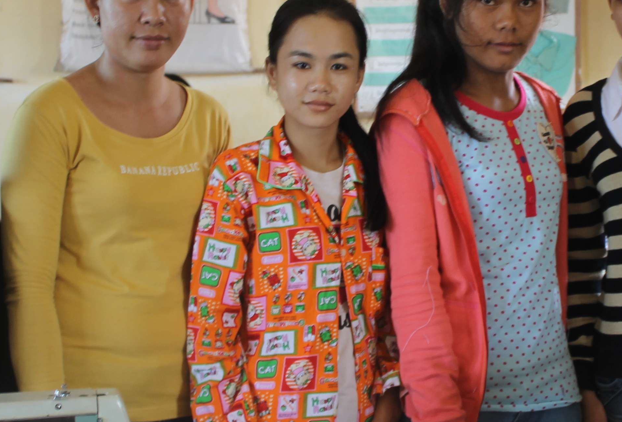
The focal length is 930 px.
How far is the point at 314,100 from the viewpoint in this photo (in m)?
1.69

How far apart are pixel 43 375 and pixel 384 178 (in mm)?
696

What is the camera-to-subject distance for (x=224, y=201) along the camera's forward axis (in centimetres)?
169

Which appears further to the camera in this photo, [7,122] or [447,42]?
[7,122]

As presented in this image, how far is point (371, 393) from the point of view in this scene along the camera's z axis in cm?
173

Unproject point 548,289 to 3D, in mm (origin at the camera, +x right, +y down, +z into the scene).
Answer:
(449, 148, 1735)

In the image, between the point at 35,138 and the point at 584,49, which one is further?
the point at 584,49

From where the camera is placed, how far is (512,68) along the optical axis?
1.79m

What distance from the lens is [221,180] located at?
1707mm

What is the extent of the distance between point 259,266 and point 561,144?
0.66 metres

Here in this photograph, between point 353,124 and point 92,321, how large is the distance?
0.62 m

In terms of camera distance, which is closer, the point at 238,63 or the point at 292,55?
the point at 292,55

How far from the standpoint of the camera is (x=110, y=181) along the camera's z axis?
5.65 feet

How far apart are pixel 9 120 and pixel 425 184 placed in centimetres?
280

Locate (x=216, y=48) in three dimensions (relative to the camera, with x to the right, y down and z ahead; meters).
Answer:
(-0.40, -0.70, 3.99)

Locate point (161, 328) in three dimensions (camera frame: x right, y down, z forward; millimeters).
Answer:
(-271, 214, 1727)

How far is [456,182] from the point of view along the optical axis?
1689 mm

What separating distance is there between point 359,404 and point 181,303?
0.38 metres

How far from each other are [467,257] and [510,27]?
1.43 ft

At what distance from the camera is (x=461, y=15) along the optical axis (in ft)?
5.70

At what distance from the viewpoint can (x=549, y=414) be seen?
68.6 inches
